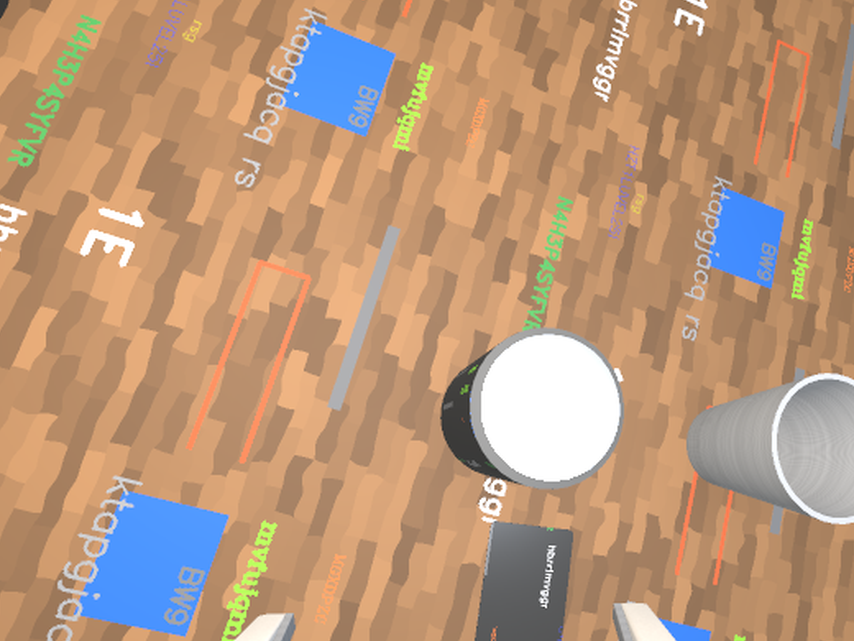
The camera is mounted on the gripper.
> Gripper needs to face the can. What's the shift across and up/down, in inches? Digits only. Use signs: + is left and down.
[-1.2, -0.2]
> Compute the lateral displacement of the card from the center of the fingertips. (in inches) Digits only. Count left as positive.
-1.1
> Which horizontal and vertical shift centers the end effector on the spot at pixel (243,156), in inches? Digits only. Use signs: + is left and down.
[+5.5, -4.6]
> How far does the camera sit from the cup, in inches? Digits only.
14.2
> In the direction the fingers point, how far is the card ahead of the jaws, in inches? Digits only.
6.9
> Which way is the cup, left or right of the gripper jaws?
right
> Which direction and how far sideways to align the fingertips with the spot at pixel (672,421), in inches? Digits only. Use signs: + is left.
-5.2
